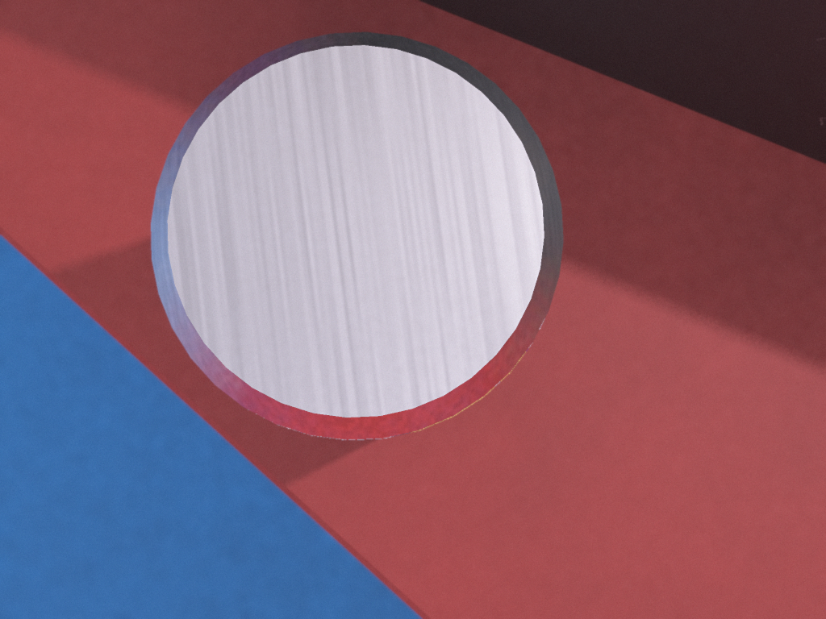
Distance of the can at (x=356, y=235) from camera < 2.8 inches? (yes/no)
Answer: No.
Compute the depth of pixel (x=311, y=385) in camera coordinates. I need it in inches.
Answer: 6.5
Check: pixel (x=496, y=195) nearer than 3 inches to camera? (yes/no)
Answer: No.
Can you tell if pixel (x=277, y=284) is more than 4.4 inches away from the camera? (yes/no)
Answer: Yes.
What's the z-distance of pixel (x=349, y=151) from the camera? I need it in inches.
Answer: 6.7
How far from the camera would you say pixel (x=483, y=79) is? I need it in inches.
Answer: 6.8
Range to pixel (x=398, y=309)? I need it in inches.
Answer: 6.6
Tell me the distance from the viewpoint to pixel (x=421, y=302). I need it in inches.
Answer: 6.6
